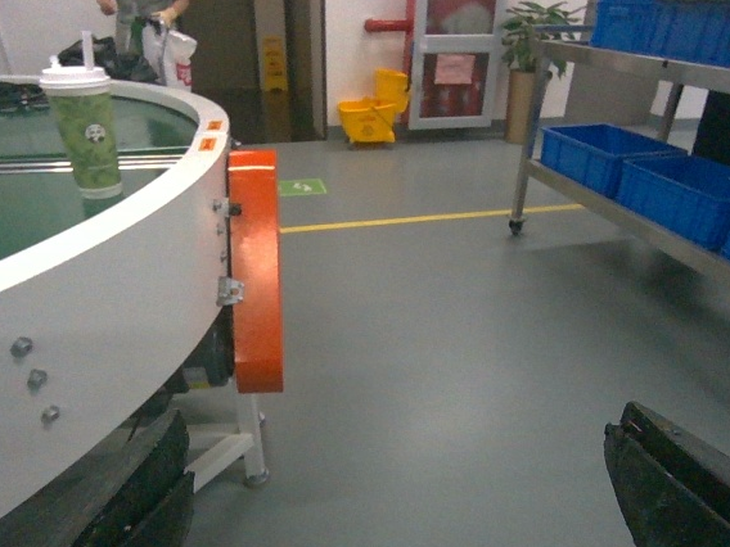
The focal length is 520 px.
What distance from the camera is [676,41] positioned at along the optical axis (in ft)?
5.897

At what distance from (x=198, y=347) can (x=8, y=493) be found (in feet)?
1.328

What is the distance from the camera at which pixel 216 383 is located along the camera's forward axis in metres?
0.923

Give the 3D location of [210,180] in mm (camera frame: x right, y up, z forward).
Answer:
(-240, 144, 812)

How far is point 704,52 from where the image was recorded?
1.692 m

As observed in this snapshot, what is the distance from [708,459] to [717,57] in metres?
2.001

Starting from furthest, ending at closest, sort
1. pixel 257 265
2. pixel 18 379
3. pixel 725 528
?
pixel 257 265 > pixel 18 379 > pixel 725 528

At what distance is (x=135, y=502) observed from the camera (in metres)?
0.076

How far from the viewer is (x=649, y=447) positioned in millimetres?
88

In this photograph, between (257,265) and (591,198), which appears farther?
(591,198)

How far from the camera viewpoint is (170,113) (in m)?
1.307

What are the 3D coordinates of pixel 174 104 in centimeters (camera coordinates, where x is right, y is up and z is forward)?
(-48.7, 43.1, 133.9)

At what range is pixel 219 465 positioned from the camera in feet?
3.766

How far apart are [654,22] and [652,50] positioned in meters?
0.091

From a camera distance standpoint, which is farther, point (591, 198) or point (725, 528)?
point (591, 198)

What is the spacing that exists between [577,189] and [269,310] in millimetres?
1652

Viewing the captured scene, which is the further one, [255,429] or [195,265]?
[255,429]

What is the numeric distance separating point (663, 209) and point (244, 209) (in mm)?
1496

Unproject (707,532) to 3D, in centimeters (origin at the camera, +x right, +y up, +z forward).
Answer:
(5.0, -3.8, 7.4)

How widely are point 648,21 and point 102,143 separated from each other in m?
1.953

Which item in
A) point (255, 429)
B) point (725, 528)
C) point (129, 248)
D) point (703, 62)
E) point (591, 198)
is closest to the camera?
point (725, 528)

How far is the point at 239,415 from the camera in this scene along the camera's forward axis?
117.9 cm

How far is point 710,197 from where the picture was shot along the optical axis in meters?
1.596
